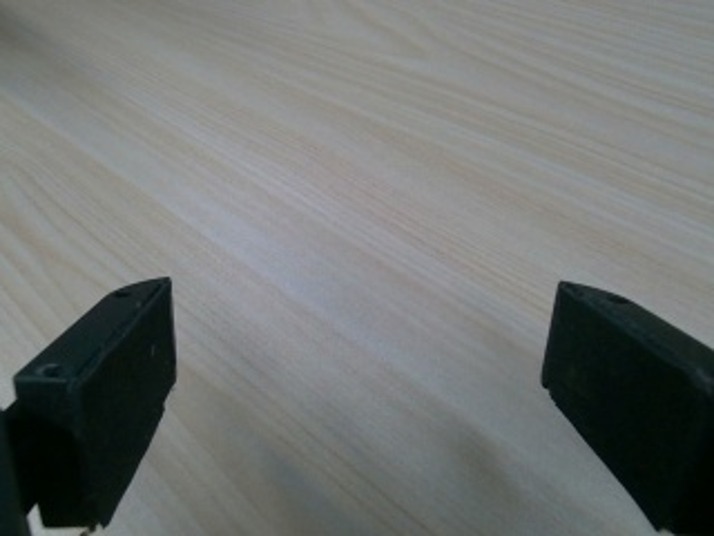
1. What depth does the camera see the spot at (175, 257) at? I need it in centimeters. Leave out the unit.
15.2
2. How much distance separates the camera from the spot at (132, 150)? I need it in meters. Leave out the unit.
0.180
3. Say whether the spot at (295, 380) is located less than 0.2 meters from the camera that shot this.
Yep.
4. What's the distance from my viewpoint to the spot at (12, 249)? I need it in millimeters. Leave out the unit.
152
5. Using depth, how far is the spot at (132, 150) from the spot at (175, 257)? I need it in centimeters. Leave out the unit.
5.7
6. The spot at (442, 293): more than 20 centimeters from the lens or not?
Nope.
